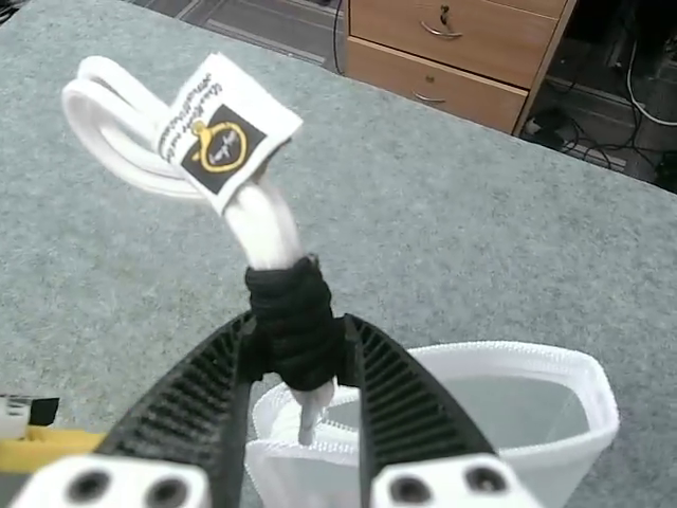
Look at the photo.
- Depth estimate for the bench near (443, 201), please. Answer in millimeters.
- about 417 mm
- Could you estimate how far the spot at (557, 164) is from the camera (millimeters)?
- about 427 mm
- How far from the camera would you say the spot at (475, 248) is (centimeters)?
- about 39.4 cm
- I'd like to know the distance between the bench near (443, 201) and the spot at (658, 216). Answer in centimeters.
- about 17.3 cm
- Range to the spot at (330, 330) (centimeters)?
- about 12.2 cm
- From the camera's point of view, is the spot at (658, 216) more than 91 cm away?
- no
